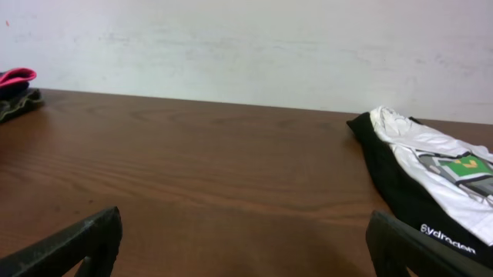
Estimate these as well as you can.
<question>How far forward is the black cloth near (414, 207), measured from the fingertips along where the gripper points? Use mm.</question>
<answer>The black cloth near (414, 207): 177 millimetres.</answer>
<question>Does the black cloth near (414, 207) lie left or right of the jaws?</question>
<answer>Right, judging by the image.</answer>
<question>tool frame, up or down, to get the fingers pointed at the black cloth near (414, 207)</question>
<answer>Go down.</answer>
